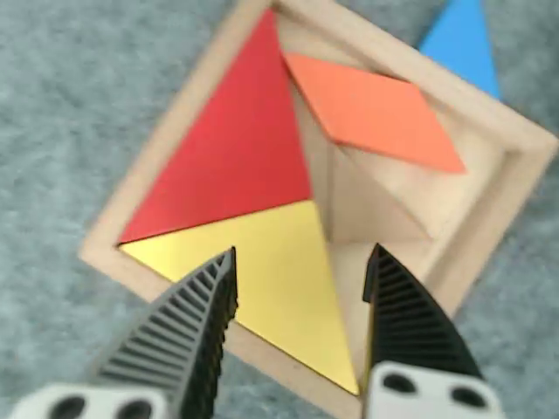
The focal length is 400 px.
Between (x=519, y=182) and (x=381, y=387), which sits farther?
(x=519, y=182)

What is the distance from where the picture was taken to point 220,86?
0.416 ft

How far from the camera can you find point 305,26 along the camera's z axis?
0.427ft

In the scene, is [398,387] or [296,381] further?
[296,381]

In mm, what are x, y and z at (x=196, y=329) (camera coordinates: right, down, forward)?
(-17, 28, 91)

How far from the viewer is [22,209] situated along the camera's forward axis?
139mm

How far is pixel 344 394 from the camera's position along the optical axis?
13.4cm

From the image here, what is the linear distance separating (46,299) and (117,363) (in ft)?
0.243

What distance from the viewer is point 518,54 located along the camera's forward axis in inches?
5.20

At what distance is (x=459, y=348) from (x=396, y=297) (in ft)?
0.064

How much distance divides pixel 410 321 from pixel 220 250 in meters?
0.063

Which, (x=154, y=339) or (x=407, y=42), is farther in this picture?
(x=407, y=42)

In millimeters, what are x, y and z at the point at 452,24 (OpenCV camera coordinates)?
(57, -57, 126)

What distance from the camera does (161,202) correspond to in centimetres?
12.9

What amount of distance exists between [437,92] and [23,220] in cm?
14.6

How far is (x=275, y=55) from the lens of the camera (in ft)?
0.416

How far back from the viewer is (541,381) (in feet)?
0.450

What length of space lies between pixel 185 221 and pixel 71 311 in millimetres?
54

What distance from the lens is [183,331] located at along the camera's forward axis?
0.089m

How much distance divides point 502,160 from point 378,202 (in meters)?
0.045

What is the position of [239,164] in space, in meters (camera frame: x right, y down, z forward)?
(-0.010, -0.013, 0.127)
